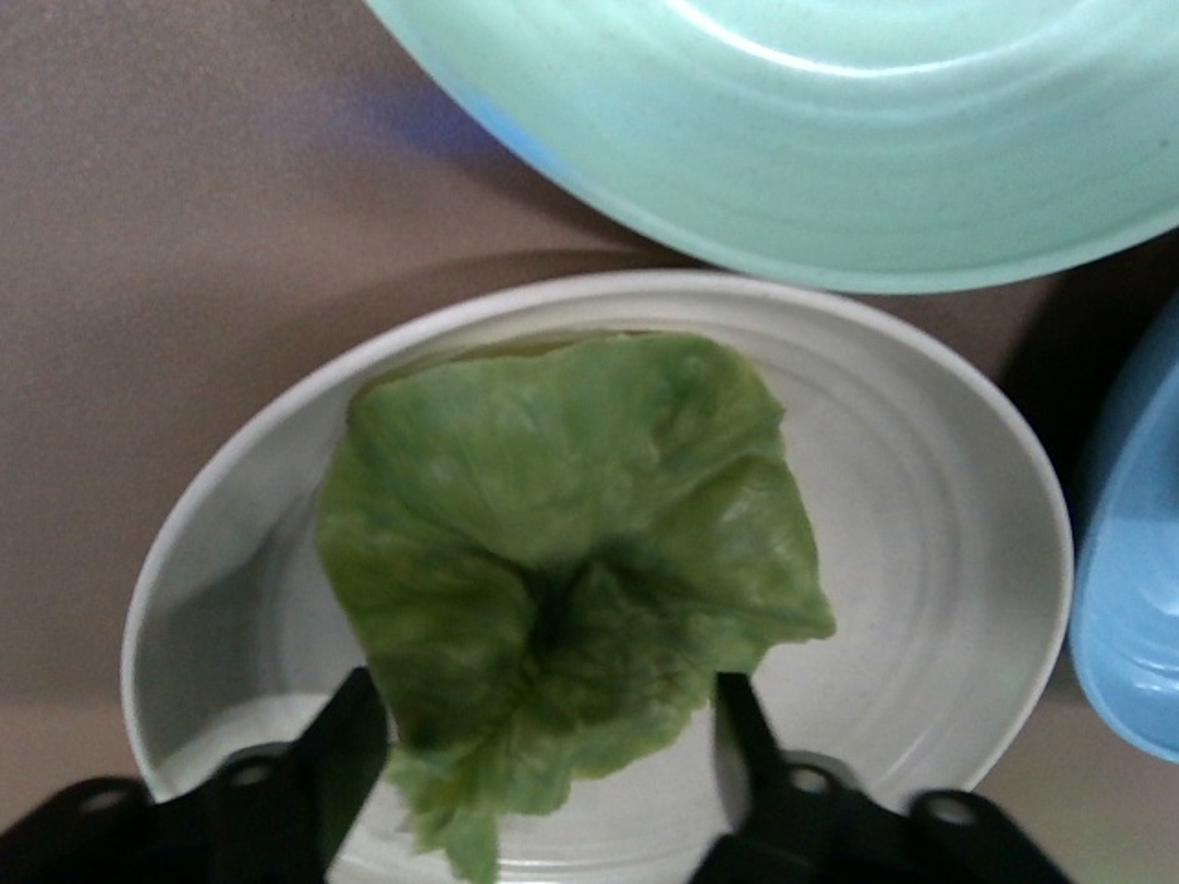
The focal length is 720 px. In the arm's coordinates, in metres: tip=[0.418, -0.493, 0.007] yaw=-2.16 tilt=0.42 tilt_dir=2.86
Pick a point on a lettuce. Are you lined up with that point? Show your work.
Lettuce: at (562, 535)
Spot straight below the gripper: (550, 719)
Offset right in the image ≈ 0.004 m
Offset up in the image ≈ 0.055 m
Image right, in the arm's axes = (cos(yaw), sin(yaw)) = (cos(-2.16), sin(-2.16)) = (-0.556, -0.831)
Image up, in the arm's axes = (-sin(yaw), cos(yaw)) = (0.831, -0.556)
Move = offset right * image right + offset up * image up = 0.004 * (-0.556, -0.831) + 0.055 * (0.831, -0.556) = (0.043, -0.034) m
Target = tip + move = (0.418, -0.493) + (0.043, -0.034) = (0.461, -0.527) m
Distance to move = sqrt(0.043^2 + (-0.034)^2) = 0.055 m
Lined up (within 0.02 m)? 0.055 >= 0.02, so no
